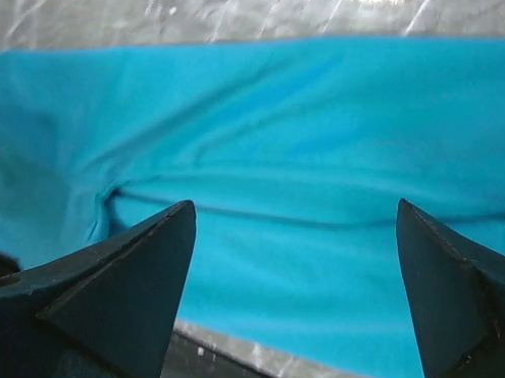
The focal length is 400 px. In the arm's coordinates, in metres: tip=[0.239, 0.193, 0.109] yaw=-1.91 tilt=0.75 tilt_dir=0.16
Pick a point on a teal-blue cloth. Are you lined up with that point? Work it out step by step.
Teal-blue cloth: pixel (296, 141)
Going straight down, the gripper lands at: (367, 160)
Error right in the picture ≈ -0.043 m
Error up in the picture ≈ 0.009 m
Picture right, in the arm's axes = (cos(yaw), sin(yaw)) = (cos(-1.91), sin(-1.91)) = (-0.333, -0.943)
Picture up, in the arm's axes = (-sin(yaw), cos(yaw)) = (0.943, -0.333)
Move = error right × picture right + error up × picture up = -0.043 × (-0.333, -0.943) + 0.009 × (0.943, -0.333) = (0.023, 0.038) m
Goal = tip + move = (0.239, 0.193) + (0.023, 0.038) = (0.262, 0.231) m
Length of the move = √(0.023² + 0.038²) = 0.044 m
Lined up (within 0.02 m)? 0.044 ≥ 0.02, so no
